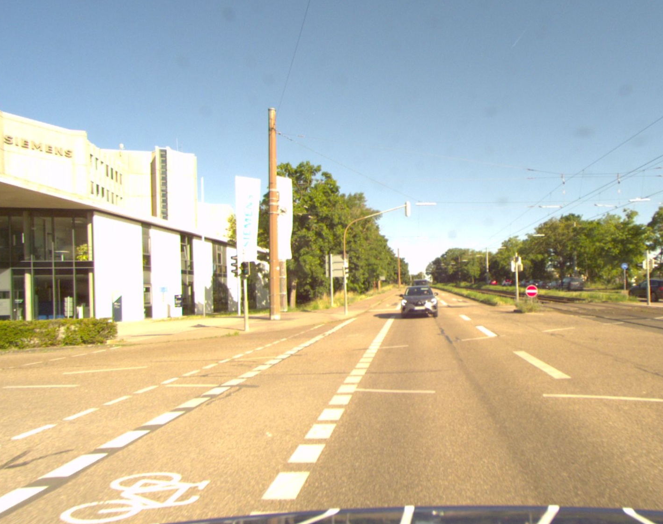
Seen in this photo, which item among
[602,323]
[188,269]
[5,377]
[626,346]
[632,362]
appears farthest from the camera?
[188,269]

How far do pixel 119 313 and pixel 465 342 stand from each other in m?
28.1

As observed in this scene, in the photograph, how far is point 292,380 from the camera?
8.36m

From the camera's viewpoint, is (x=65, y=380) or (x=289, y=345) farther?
(x=289, y=345)

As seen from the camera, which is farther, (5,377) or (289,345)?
(289,345)

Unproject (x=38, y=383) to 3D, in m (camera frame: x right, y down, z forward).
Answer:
(-5.84, 2.54, 9.91)

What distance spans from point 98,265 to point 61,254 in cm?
502

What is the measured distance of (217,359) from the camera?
1161 centimetres

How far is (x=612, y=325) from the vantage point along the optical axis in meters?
14.3

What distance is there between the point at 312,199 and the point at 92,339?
68.6 ft

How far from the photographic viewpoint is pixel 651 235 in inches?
1702

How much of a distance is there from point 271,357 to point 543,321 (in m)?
11.5

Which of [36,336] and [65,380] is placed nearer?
[65,380]

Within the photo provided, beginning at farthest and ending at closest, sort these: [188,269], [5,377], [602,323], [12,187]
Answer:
1. [188,269]
2. [12,187]
3. [602,323]
4. [5,377]

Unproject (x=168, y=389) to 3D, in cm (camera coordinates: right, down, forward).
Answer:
(-282, 234, 827)

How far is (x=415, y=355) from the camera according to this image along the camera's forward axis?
10.4 m

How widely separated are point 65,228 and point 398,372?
35027mm

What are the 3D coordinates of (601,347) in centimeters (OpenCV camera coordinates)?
(704, 219, 986)

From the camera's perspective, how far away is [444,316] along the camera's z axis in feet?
71.6

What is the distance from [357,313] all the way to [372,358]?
58.5 ft

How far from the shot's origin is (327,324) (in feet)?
67.0

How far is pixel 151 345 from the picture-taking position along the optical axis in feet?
52.0

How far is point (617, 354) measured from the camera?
878 cm
